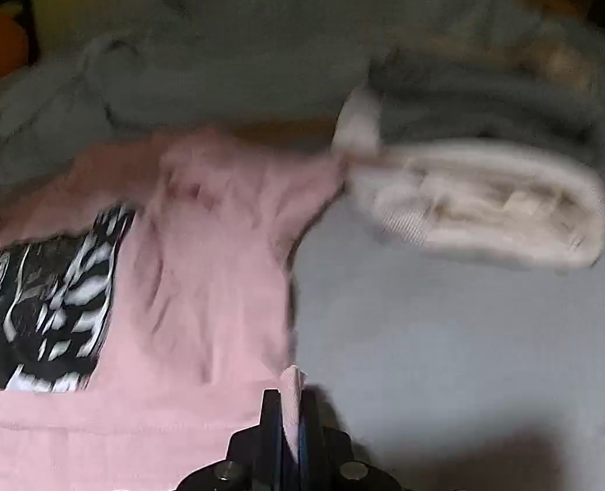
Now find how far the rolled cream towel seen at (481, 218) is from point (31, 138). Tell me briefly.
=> Estimated: 652 millimetres.
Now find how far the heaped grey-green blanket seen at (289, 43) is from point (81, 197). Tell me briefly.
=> Estimated: 298 millimetres.
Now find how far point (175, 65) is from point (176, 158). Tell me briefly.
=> Estimated: 198 millimetres.
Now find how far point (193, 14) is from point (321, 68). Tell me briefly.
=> Estimated: 468 millimetres.
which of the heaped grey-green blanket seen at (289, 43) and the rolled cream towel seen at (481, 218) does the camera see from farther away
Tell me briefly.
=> The heaped grey-green blanket, by depth.
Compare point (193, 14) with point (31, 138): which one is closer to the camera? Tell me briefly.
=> Point (31, 138).
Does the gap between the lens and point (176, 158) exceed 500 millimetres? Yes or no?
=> No.
